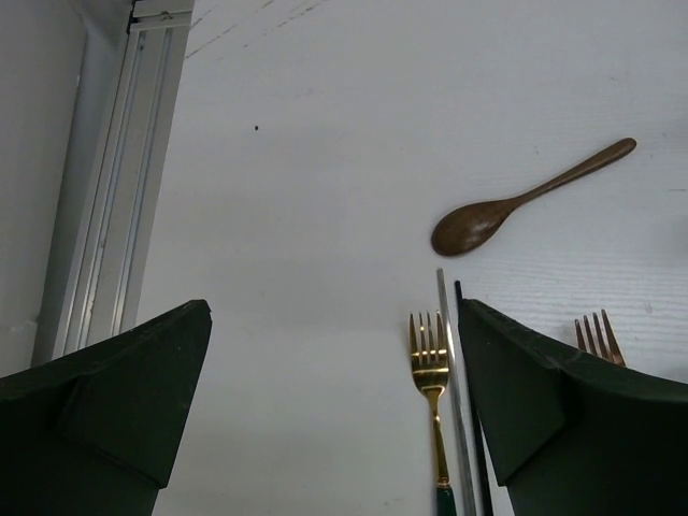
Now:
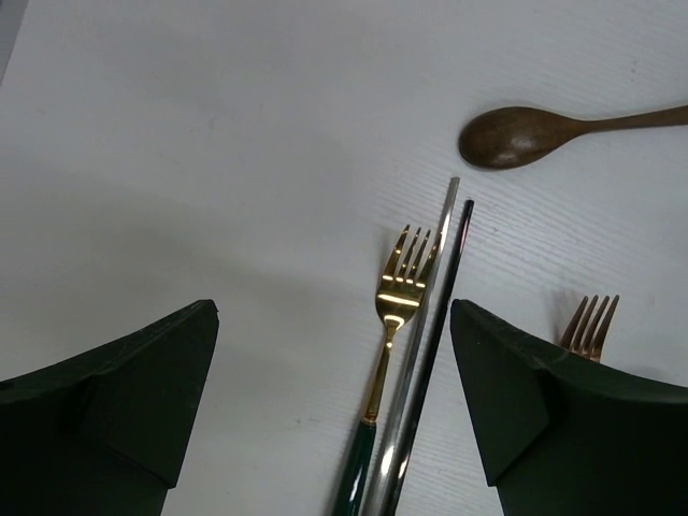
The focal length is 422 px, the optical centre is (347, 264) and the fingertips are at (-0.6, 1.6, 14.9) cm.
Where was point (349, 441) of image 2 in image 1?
[433, 509]
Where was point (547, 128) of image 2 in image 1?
[487, 212]
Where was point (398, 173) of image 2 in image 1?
[396, 280]
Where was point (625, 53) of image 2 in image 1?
[526, 144]
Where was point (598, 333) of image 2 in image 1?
[609, 344]
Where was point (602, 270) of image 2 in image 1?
[590, 296]
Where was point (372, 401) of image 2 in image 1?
[440, 466]
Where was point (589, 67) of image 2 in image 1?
[502, 163]
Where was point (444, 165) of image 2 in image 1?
[427, 263]
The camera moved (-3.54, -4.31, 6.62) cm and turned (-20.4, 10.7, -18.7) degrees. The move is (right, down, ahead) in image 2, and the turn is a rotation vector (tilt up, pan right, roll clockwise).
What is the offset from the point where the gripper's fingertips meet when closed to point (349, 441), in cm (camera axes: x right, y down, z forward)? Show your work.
Same point in image 1: (433, 509)
Lens distortion: small
Corrected for the turn = (433, 509) rotated by (20.4, -10.7, 18.7) degrees = (299, 338)
Parallax in y = 338 - 441 = -103 px
Pixels from centre = 338 - 264 = 74 px
Depth = (focal length * move down - pixels from centre * move ahead) / parallax = (422 * (-4.31) - 74 * 6.62) / (-103) = (-1818.82 - 489.88) / (-103) = -2308.7 / (-103) = 22.4 cm
Right of the camera = (x - centre x) * depth / focal length = (349 - 347) * 22.4 / 422 = 0.1 cm
Down from the camera = (y - centre y) * depth / focal length = (441 - 264) * 22.4 / 422 = 9.4 cm
Offset = (right, down, depth) - fingertips = (0.1, 9.4, 22.4) - (-0.6, 1.6, 14.9) = (0.7, 7.8, 7.5) cm
Is that point where the fingertips would close? no
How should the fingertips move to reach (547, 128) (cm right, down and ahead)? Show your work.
Same point in image 1: (487, 212)
Lens distortion: small
Corrected for the turn = (487, 212) rotated by (20.4, -10.7, 18.7) degrees = (448, 94)
Parallax in x = 448 - 547 = -99 px
Pixels from centre = 448 - 347 = 101 px
Depth = (focal length * move right - pixels from centre * move ahead) / parallax = (422 * (-3.54) - 101 * 6.62) / (-99) = (-1493.88 - 668.62) / (-99) = -2162.5 / (-99) = 21.8 cm
Right of the camera: about 10.5 cm
Down from the camera: about -7.1 cm
Offset = (right, down, depth) - fingertips = (10.5, -7.1, 21.8) - (-0.6, 1.6, 14.9) = (11.1, -8.7, 6.9) cm
Is that point where the fingertips would close? no
